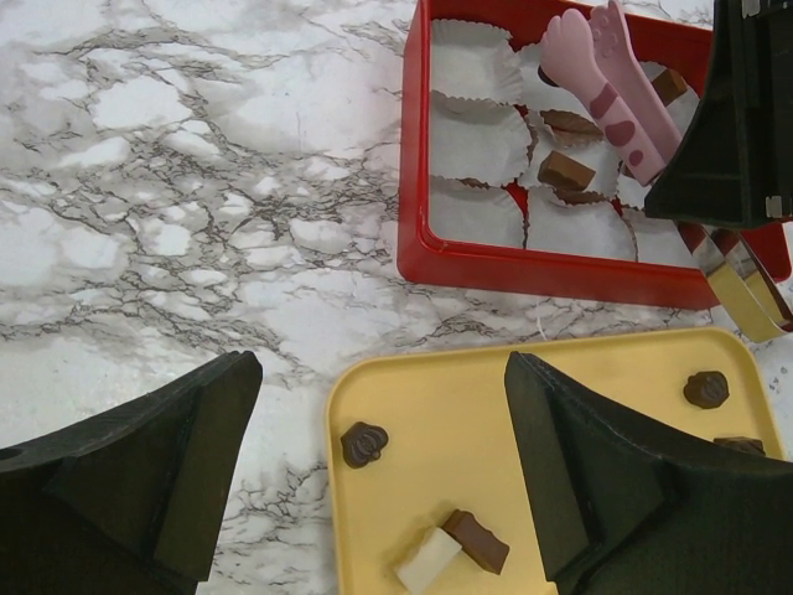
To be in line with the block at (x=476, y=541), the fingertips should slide forty-eight millimetres to the right.
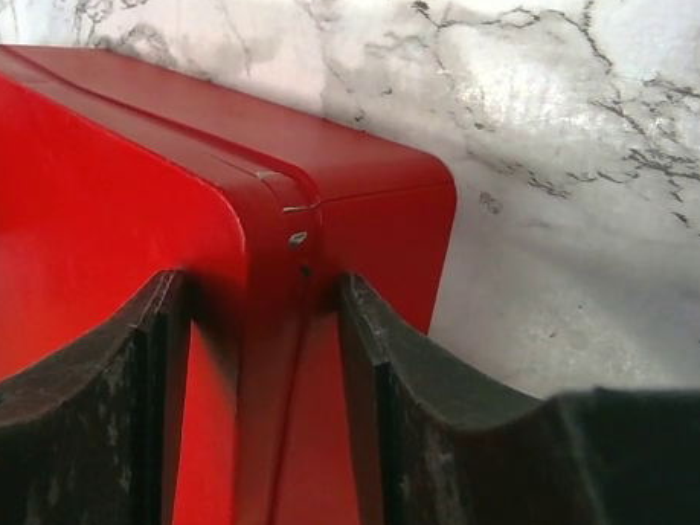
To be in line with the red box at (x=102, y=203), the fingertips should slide forty-eight millimetres to the left.
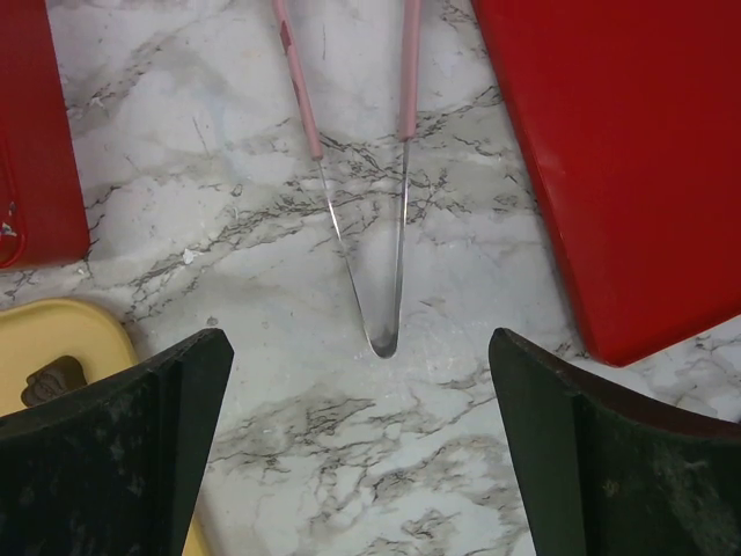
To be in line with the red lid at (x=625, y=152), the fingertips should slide one hundred fifty-four millimetres to the right.
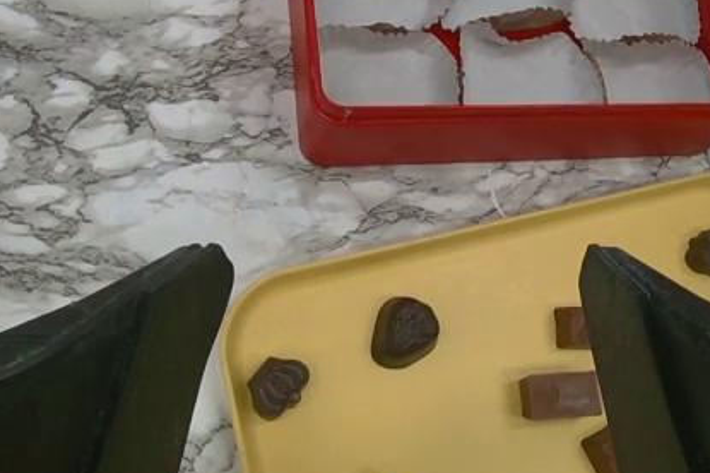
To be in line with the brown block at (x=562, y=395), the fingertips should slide sixty-eight millimetres to the right.
